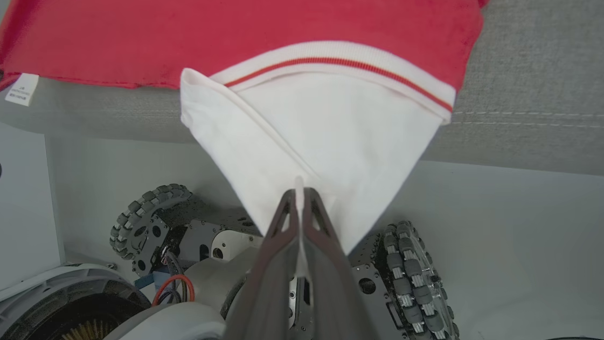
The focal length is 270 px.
i need the depth for point x=70, y=102
Reply in plain English. The camera is 266 millimetres from point x=70, y=102.
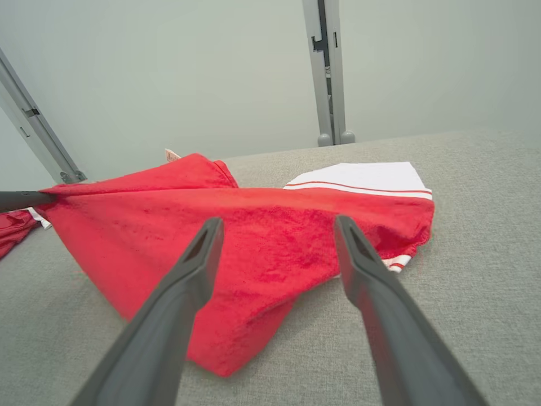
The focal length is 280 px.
i need the depth for point x=511, y=86
Reply in plain English. The camera is 680 millimetres from point x=511, y=86.
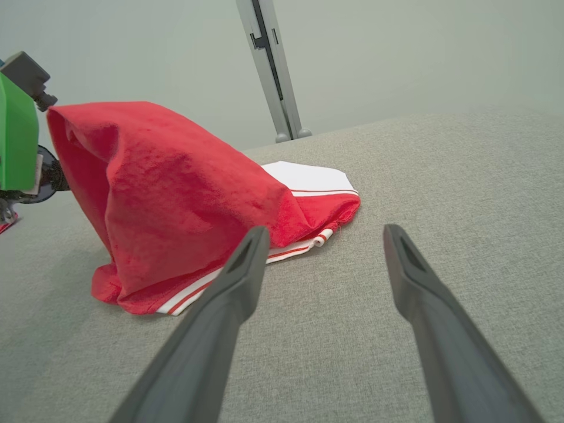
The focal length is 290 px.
i need the depth for point x=50, y=54
Reply in plain English. The camera is 774 millimetres from point x=50, y=54.
